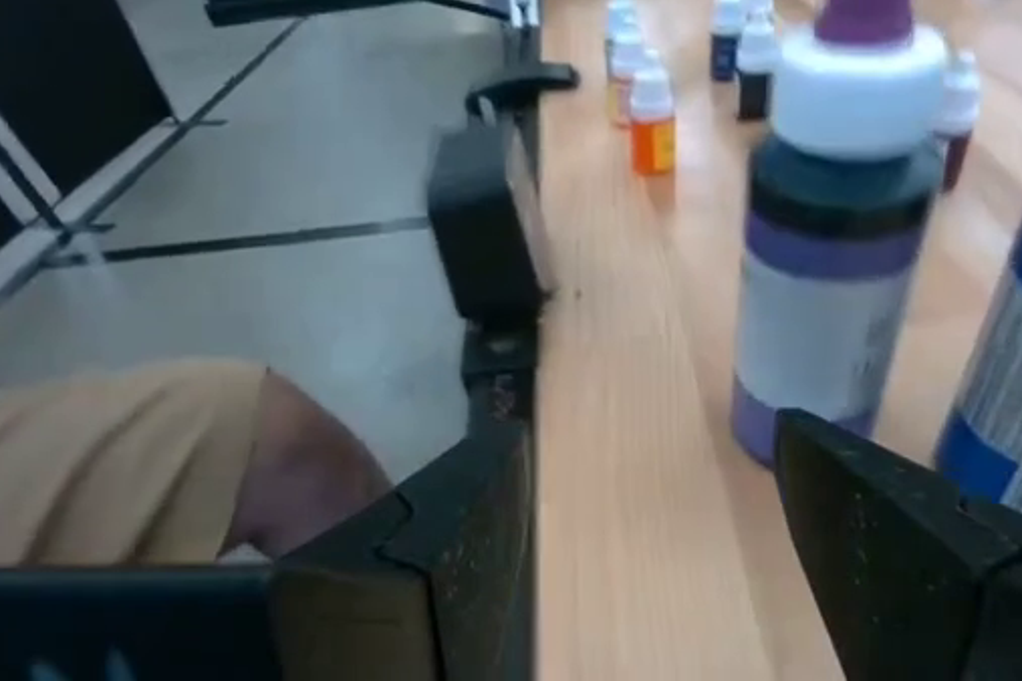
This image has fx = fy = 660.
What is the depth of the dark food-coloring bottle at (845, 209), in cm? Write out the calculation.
Physical span: about 3.0 cm
Opposite edges: (748, 201), (925, 217)
Span in the image = sqrt((925 - 748)^2 + (217 - 201)^2) = 178 px
Depth = focal length * physical span / span in the image = 660 * 3.0 / 178 = 11.1 cm
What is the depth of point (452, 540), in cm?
6.4
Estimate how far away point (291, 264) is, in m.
1.815
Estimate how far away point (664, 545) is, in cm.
14.7
